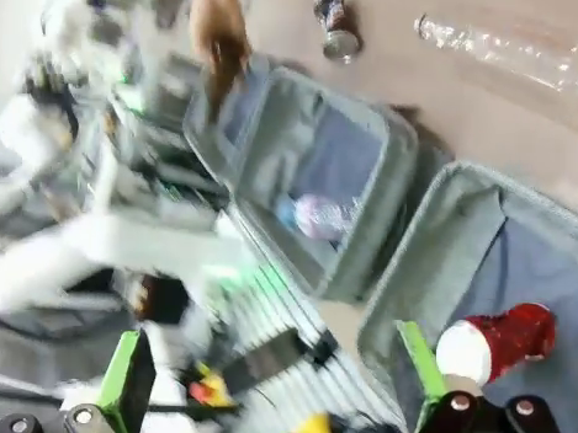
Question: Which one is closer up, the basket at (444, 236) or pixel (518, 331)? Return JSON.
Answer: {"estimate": "pixel (518, 331)"}

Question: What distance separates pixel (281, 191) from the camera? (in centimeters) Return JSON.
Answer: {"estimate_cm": 71.5}

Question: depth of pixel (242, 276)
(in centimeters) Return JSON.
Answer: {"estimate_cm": 107.0}

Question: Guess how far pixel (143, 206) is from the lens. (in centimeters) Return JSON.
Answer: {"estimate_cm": 239.6}

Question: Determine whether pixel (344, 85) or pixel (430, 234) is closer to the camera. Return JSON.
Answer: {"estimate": "pixel (430, 234)"}

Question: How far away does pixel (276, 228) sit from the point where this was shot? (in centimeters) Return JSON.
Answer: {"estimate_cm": 65.6}

